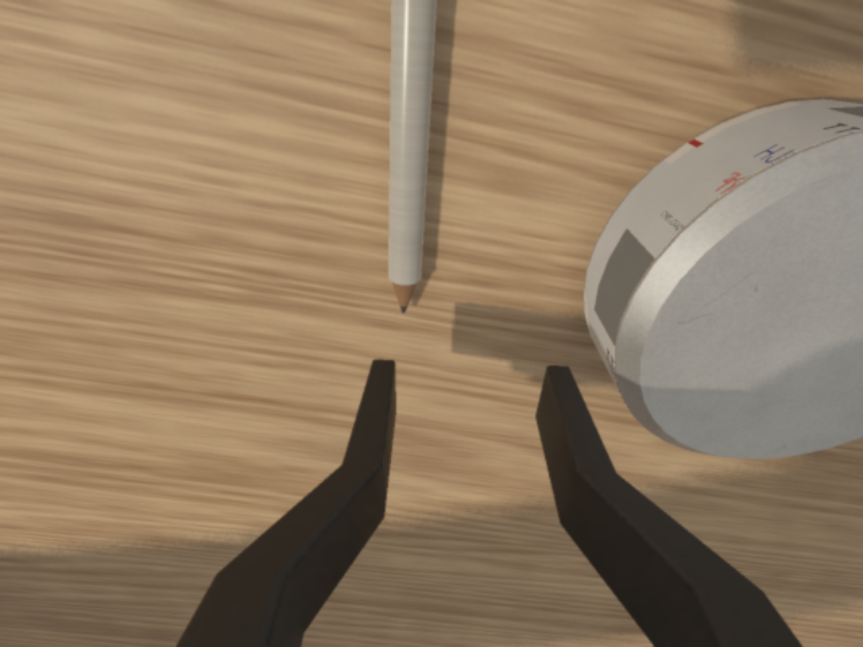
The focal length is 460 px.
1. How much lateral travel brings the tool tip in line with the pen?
left 1.4 cm
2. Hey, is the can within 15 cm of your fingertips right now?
yes
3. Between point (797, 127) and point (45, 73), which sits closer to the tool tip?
point (797, 127)
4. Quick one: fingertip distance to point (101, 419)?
13.4 cm
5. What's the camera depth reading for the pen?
10.0 cm
